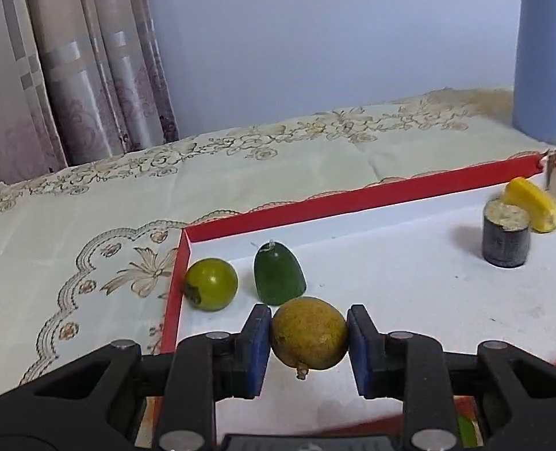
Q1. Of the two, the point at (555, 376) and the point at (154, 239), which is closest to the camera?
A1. the point at (555, 376)

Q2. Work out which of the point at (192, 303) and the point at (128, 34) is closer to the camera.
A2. the point at (192, 303)

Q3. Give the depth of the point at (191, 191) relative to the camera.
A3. 45.3 cm

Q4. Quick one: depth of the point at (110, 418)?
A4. 7.1 cm

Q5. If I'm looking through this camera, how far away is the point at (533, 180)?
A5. 32.8 cm

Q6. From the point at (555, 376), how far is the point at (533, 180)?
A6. 31.0 cm

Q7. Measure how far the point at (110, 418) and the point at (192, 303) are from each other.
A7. 21.6 cm

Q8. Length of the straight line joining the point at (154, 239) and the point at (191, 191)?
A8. 8.8 cm

